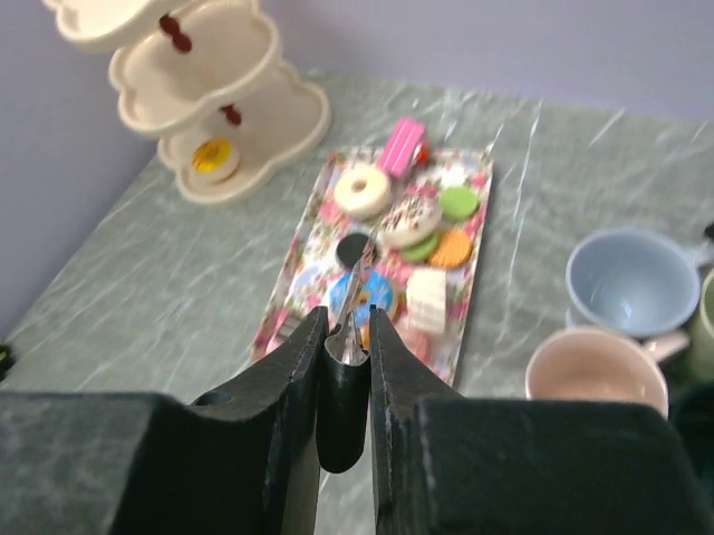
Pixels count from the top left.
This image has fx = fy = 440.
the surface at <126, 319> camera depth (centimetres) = 55
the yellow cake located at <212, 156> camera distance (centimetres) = 61
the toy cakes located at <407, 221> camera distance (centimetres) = 44
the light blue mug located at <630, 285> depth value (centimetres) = 36
